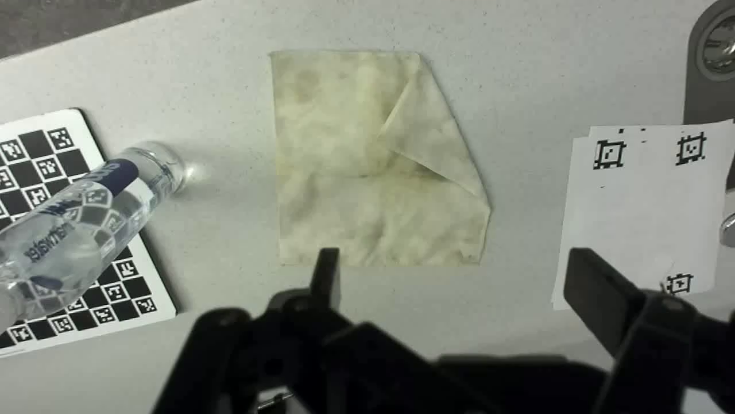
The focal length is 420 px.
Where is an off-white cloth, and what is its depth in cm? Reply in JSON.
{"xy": [383, 199], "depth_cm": 55.6}
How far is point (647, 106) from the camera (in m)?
0.530
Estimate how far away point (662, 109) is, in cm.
53.3
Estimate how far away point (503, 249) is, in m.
0.606
